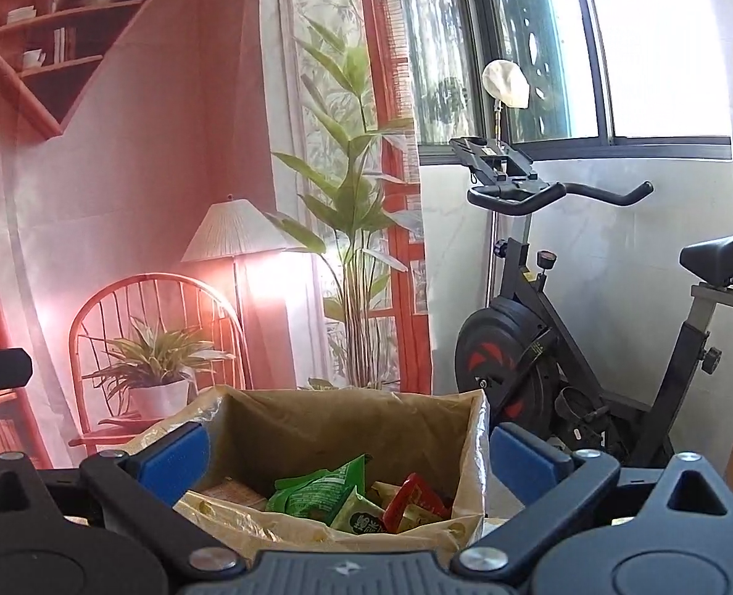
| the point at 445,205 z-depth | 1.537 m |
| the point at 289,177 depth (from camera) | 0.984 m |
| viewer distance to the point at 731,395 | 0.873 m |
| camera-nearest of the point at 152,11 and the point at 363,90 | the point at 152,11 |
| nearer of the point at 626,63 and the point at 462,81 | the point at 626,63 |
